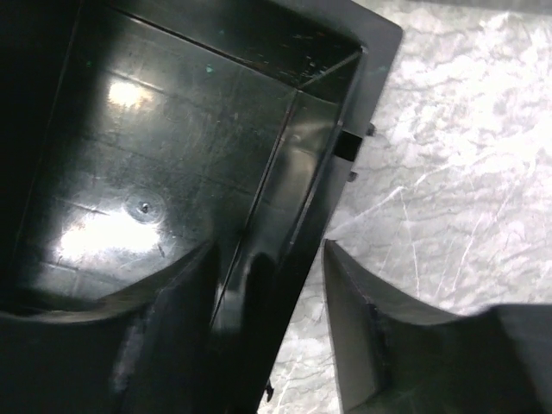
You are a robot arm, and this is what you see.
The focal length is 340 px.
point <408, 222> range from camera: 7.5 in
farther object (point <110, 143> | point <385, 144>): point <385, 144>
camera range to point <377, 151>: 7.0 in
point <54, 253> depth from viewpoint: 6.2 in
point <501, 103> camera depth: 7.3 in
